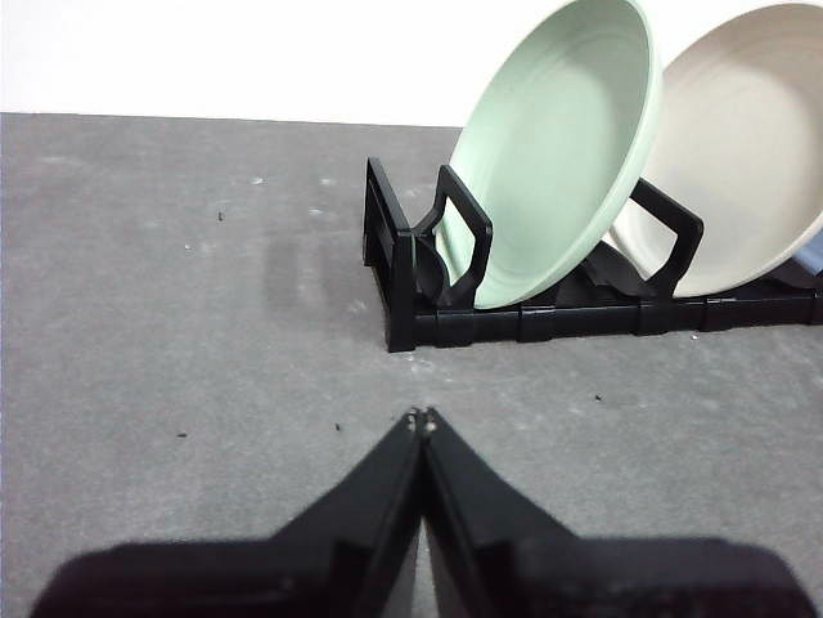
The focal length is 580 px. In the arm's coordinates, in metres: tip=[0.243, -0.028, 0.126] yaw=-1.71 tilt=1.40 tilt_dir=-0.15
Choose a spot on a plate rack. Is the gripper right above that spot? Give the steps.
Plate rack: pixel (397, 291)
Going straight down, the gripper lands: below the image
Gap right in the image: about -0.007 m
Gap up in the image: about 0.204 m
Image right, in the arm's axes = (cos(yaw), sin(yaw)) = (cos(-1.71), sin(-1.71)) = (-0.139, -0.990)
Image up, in the arm's axes = (-sin(yaw), cos(yaw)) = (0.990, -0.139)
Move = gap right * image right + gap up * image up = -0.007 * (-0.139, -0.990) + 0.204 * (0.990, -0.139) = (0.203, -0.021) m
Target = tip + move = (0.243, -0.028) + (0.203, -0.021) = (0.446, -0.049) m
Length of the move = sqrt(0.203^2 + (-0.021)^2) = 0.204 m
Lined up (within 0.02 m)? 0.204 >= 0.02, so no
